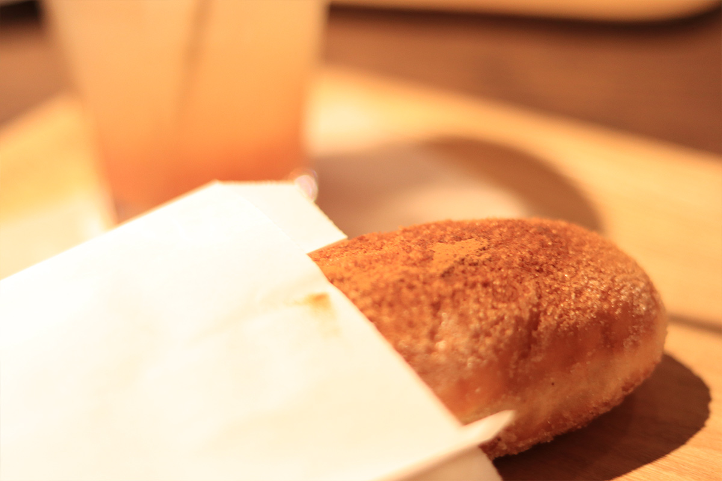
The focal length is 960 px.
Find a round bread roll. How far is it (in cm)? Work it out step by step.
Location: (506, 317)
Edge pixels: (313, 259), (657, 360)
Apparent span = sqrt((657 - 313)^2 + (360 - 259)^2) = 359 px
Actual span ≈ 8.0 cm
Distance = focal length * actual span / apparent span = 960 * 8.0 / 359 = 21.4 cm
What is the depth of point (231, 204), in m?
0.23
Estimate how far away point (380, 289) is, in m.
0.21
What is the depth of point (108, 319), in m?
0.20
